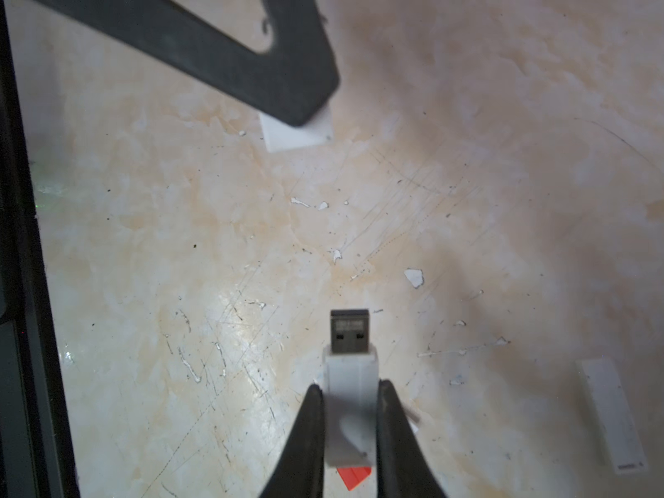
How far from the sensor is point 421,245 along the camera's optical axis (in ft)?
0.629

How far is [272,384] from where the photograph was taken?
193mm

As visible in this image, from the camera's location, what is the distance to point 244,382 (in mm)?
196

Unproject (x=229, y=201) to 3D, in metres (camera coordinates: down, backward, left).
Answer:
(-0.034, -0.218, 0.078)

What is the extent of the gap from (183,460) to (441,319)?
0.627 ft

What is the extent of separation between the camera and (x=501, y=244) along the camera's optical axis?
0.184m

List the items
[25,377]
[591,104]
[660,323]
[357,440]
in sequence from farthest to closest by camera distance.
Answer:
[25,377]
[591,104]
[660,323]
[357,440]

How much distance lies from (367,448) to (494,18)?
0.932ft

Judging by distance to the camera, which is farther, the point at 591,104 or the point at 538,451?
the point at 591,104

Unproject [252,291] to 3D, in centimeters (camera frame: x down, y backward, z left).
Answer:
(2.8, -20.5, 5.7)

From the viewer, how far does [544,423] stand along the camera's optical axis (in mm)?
165

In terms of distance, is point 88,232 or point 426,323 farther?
point 88,232

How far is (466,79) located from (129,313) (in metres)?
0.303

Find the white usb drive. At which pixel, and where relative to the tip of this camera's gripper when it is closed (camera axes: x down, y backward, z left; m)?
(350, 366), offset (-0.012, 0.005, -0.001)

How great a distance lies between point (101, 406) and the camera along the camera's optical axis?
208mm

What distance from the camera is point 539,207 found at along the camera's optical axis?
18.4 centimetres

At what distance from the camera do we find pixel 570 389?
0.165 meters

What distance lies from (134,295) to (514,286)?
0.889ft
